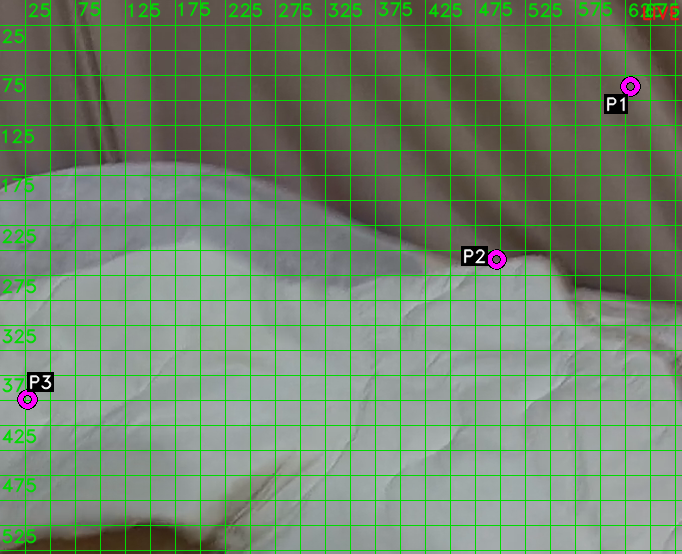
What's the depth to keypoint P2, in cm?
Keypoint P2 sits about 48.9 centimeters away.
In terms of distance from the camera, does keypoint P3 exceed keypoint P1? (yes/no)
No
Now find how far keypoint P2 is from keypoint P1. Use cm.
About 17.9 centimeters, straight-line.
